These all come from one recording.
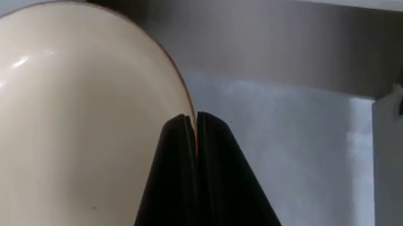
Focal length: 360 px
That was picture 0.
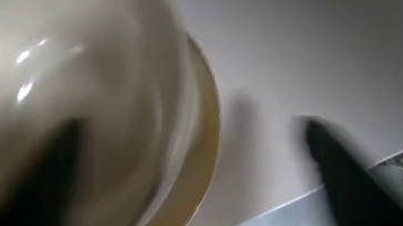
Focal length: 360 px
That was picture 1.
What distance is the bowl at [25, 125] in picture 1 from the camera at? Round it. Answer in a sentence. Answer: Relative to the camera, the bowl at [25, 125] in picture 1 sits at a depth of 15 centimeters.
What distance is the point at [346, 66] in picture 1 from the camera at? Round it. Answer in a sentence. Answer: Seen from the camera, the point at [346, 66] in picture 1 lies at a depth of 18 centimeters.
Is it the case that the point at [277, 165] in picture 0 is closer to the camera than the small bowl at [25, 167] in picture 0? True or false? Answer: false
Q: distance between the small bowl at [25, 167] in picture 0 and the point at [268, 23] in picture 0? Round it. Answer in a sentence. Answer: The vector from the small bowl at [25, 167] in picture 0 to the point at [268, 23] in picture 0 has a length of 51 centimeters.
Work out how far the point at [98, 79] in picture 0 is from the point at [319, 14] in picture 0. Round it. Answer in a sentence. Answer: The Euclidean distance from the point at [98, 79] in picture 0 to the point at [319, 14] in picture 0 measures 51 centimeters.
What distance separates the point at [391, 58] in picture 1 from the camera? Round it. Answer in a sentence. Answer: The point at [391, 58] in picture 1 lies at roughly 18 centimeters from the camera.
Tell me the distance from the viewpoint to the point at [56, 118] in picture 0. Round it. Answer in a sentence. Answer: Looking through the camera, the point at [56, 118] in picture 0 is about 16 centimeters away.
